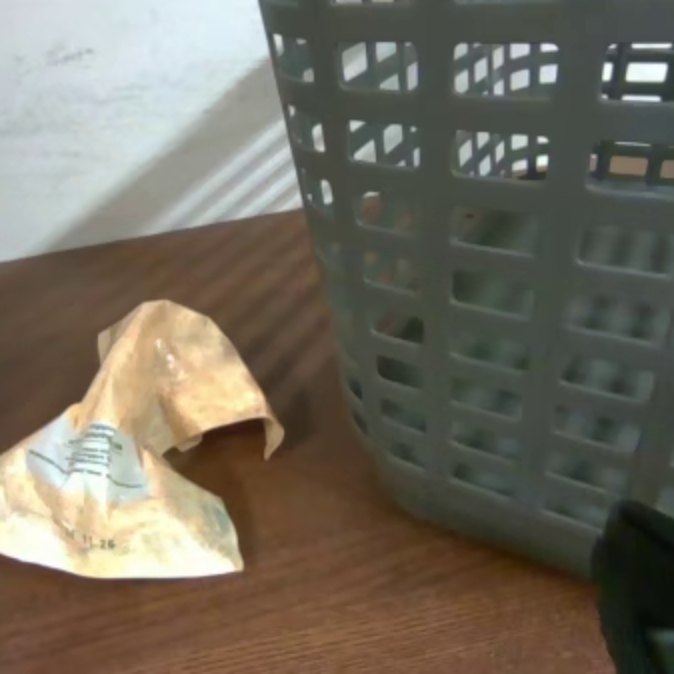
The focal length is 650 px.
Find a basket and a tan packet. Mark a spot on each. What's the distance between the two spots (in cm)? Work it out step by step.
Basket: at (597, 131), depth ≈ 15.4 cm
Tan packet: at (77, 505), depth ≈ 27.8 cm
Difference across the image ≈ 20.4 cm
Depth difference = 27.8 - 15.4 = 12.4 cm
Total distance = sqrt(difference across the image^2 + depth difference^2) = sqrt(20.4^2 + 12.4^2) = 23.9 cm
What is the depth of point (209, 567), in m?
0.278
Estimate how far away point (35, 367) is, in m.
0.455
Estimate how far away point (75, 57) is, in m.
0.528
